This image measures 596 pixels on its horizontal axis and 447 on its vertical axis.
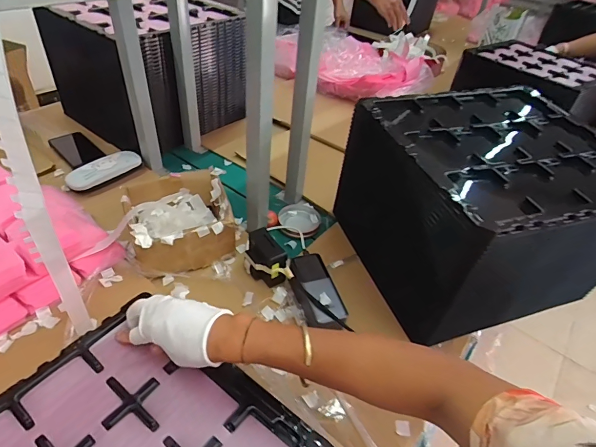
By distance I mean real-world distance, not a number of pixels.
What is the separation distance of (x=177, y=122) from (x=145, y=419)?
716 millimetres

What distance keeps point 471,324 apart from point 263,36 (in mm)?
927

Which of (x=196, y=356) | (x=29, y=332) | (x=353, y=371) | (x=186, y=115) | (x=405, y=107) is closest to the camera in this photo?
(x=353, y=371)

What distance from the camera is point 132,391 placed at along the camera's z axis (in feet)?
1.472

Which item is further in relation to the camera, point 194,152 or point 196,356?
point 194,152

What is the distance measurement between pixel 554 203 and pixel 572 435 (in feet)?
1.378

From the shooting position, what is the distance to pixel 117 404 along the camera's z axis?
43.6cm

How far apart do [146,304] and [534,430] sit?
40.5cm

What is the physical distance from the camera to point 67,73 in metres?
0.999

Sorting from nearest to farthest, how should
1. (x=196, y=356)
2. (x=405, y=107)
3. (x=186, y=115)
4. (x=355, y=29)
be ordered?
1. (x=196, y=356)
2. (x=405, y=107)
3. (x=186, y=115)
4. (x=355, y=29)

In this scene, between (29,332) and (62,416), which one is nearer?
(62,416)

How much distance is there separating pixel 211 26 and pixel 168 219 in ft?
1.691

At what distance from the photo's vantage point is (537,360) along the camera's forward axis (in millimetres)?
1453

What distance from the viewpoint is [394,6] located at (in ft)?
5.054

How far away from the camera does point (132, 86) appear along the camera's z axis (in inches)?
30.03

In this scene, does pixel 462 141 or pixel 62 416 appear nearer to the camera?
pixel 62 416

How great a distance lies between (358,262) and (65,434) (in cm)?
50.3

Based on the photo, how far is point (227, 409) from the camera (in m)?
0.440

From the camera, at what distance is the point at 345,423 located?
500 mm

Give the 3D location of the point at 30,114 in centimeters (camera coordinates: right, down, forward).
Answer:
(-70.5, -28.7, 100.2)

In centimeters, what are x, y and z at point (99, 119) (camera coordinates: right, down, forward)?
(-55.8, -29.3, 107.1)

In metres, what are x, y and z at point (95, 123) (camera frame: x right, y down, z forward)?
(-0.570, -0.283, 1.073)

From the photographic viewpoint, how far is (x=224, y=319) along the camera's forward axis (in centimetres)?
43.5
